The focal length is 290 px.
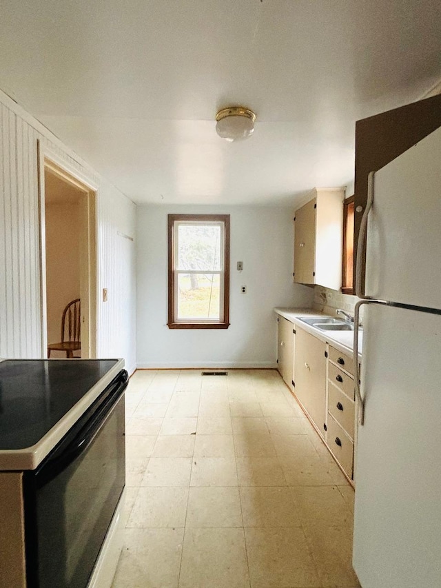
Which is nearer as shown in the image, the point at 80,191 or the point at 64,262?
the point at 80,191

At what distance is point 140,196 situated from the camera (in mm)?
3588

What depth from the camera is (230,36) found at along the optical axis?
104 cm

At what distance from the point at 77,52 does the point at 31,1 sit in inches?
8.5

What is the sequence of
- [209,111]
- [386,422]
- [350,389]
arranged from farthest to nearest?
[350,389], [209,111], [386,422]

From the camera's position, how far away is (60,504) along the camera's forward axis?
775 millimetres

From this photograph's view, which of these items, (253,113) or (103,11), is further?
(253,113)

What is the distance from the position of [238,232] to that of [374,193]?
118 inches

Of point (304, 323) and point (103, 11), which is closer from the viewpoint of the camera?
point (103, 11)

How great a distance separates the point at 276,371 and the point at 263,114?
10.9 ft

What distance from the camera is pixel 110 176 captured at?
279 centimetres

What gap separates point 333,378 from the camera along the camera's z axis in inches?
86.2

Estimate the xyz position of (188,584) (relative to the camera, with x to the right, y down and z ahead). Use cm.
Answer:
(-14, 129, 129)

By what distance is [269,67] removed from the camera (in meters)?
1.20

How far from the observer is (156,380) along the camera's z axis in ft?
12.3

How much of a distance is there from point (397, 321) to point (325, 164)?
1.88 meters

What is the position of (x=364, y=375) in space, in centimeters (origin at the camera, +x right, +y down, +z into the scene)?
(61, 34, 122)

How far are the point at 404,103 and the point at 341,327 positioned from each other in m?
2.01

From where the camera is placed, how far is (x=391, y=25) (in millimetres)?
990

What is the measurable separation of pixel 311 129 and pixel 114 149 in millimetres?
1404

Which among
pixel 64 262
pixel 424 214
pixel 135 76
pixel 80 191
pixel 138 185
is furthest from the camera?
pixel 64 262

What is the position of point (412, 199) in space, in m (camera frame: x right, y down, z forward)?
(0.61, -0.30, 0.92)

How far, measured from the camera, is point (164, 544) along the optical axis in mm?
1479
